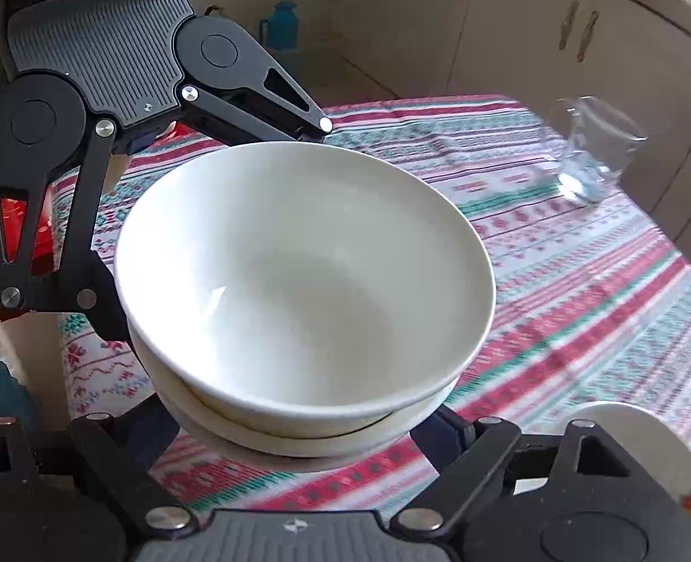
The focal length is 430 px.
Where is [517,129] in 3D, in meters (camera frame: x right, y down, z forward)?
(0.223, -0.193, 0.491)

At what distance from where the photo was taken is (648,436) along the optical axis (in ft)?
0.625

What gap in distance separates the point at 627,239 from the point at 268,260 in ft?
1.313

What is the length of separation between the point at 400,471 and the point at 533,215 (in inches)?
10.74

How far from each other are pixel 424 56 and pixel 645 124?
78.2 centimetres

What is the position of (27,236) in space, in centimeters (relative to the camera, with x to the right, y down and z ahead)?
(-10.1, -1.6, 10.9)

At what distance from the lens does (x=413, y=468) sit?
0.679ft

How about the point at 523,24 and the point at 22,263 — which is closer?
the point at 22,263

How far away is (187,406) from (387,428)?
4.7 centimetres

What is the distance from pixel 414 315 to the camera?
0.443ft

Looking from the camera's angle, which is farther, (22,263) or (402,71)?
(402,71)

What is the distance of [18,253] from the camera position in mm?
107

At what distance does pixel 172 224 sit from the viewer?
0.393ft

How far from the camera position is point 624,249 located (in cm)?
36.7

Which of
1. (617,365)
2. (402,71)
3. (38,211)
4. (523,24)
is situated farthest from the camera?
(402,71)

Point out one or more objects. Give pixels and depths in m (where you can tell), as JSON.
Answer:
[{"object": "glass", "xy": [591, 153]}, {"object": "table", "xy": [597, 275], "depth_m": 0.331}, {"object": "flowered plate", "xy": [678, 469]}]

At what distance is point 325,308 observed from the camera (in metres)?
0.147

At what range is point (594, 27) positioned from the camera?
0.742m
